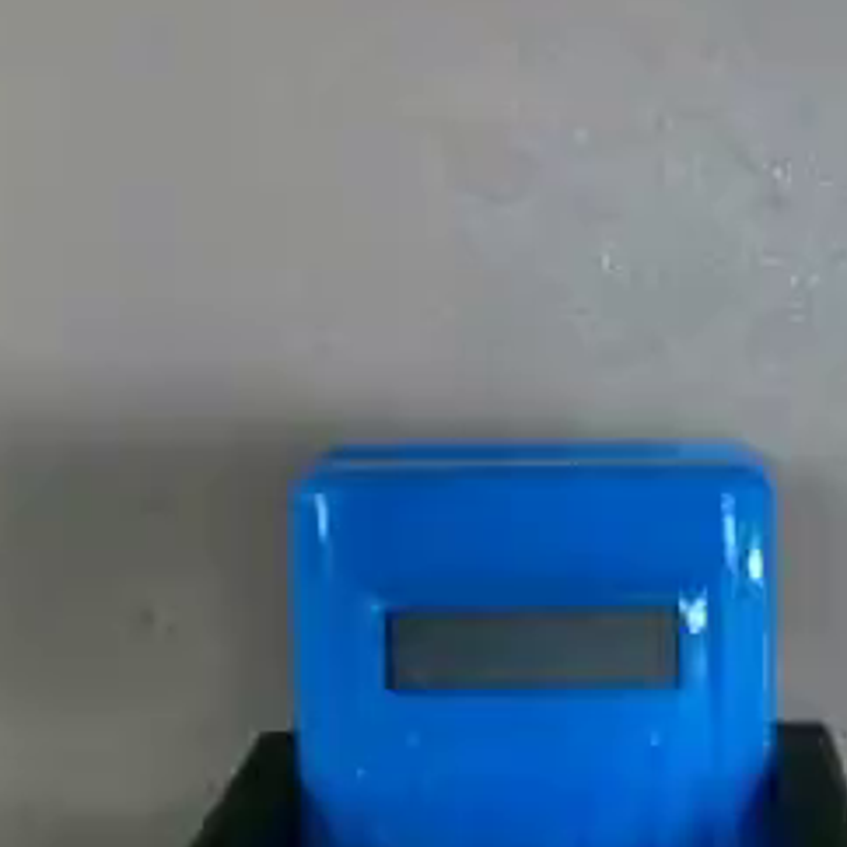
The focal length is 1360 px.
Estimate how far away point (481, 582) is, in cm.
13.8
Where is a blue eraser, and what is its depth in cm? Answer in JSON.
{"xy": [540, 684], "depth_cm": 13.8}
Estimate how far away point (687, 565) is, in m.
0.14
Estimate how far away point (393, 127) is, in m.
0.17
